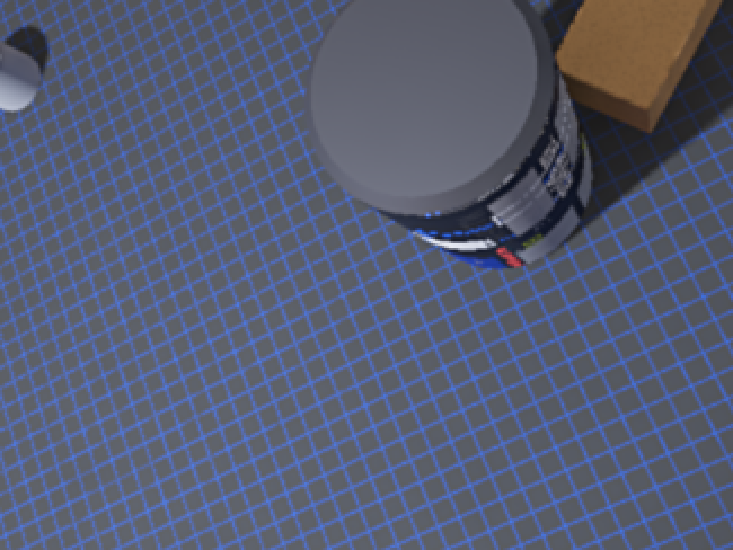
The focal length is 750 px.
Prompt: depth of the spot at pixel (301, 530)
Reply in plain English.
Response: The depth is 323 millimeters.

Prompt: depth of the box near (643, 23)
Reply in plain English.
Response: The depth is 269 millimeters.

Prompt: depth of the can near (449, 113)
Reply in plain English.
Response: The depth is 205 millimeters.

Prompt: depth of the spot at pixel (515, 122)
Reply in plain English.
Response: The depth is 197 millimeters.

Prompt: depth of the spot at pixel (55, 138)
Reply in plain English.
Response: The depth is 404 millimeters.

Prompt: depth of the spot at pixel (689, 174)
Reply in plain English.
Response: The depth is 281 millimeters.

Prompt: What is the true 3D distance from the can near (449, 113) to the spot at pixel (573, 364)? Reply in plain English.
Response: approx 129 millimeters

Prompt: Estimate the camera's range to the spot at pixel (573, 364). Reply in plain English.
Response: Estimated at 288 millimeters.

